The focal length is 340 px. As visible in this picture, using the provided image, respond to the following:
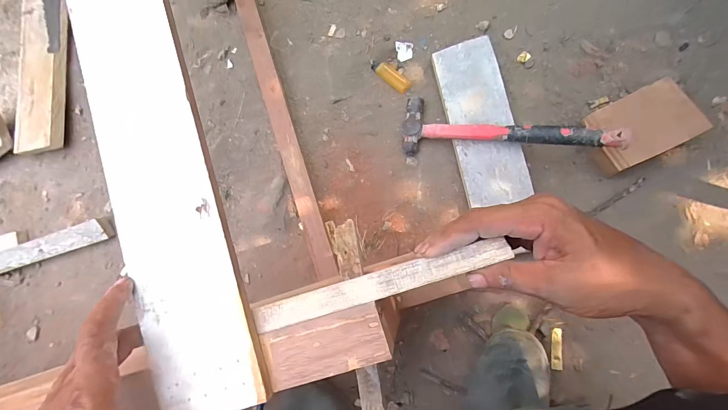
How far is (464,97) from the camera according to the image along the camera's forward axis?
1.776 ft

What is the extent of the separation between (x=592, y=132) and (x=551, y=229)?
12.42 inches

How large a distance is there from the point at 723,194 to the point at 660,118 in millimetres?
157

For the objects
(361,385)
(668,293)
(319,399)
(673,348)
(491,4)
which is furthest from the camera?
(491,4)

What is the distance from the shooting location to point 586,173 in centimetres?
53.3

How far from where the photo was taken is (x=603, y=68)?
0.546 m

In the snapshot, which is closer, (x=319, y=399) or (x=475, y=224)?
(x=475, y=224)

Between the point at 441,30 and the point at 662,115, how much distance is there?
0.355 meters

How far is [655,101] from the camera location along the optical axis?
1.589 ft

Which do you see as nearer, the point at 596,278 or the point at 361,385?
the point at 596,278

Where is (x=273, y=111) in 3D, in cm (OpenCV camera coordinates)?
(-15.7, -16.2, 58.1)

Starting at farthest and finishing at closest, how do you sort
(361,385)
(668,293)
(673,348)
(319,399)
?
1. (319,399)
2. (361,385)
3. (673,348)
4. (668,293)

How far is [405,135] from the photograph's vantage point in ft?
1.819

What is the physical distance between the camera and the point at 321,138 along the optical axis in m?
0.592

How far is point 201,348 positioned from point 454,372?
393 millimetres

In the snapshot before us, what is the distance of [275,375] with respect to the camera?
266 millimetres

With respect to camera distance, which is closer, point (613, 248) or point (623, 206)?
point (613, 248)

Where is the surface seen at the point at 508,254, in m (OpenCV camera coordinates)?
(0.108, 0.037, 0.251)

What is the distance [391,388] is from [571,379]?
27.4 cm

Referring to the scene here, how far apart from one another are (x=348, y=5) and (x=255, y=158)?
1.057 ft

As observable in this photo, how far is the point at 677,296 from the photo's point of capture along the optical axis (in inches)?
8.04

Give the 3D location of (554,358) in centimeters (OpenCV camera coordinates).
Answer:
(29.4, 23.6, 51.7)

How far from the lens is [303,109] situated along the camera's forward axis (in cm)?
60.0
